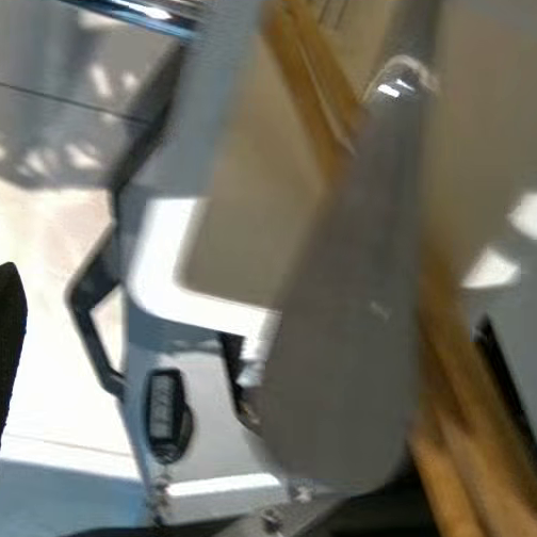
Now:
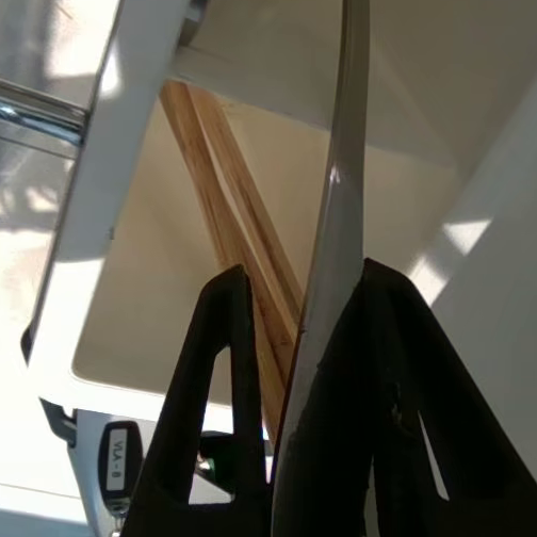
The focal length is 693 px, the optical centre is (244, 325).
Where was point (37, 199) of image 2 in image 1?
[79, 156]
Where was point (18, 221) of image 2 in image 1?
[61, 179]
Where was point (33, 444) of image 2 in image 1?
[83, 404]
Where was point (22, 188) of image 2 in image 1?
[64, 145]
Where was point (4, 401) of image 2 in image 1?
[56, 360]
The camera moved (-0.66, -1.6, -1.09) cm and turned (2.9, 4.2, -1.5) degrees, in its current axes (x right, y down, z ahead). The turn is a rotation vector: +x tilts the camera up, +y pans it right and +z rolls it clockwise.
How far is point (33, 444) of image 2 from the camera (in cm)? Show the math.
Same point in image 1: (83, 404)
Lens distortion: small
With the camera's turn undone = (83, 404) rotated by (-2.9, -4.2, 1.5) degrees = (25, 437)
Shift in x = 25 - 33 = -8 px, too small to triangulate
Depth: about 111.1 cm
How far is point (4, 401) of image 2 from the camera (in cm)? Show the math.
Same point in image 1: (56, 360)
Lens distortion: small
With the camera's turn undone = (56, 360) rotated by (-2.9, -4.2, 1.5) degrees = (-2, 391)
Shift in y = 391 - 401 = -10 px
Pixels from centre = 391 - 325 = 66 px
Depth = (focal length * move down - pixels from centre * move ahead) / shift = (693 * (-1.6) - 66 * (-1.09)) / (-10) = (-1108.8 - (-71.94)) / (-10) = -1036.86 / (-10) = 103.7 cm
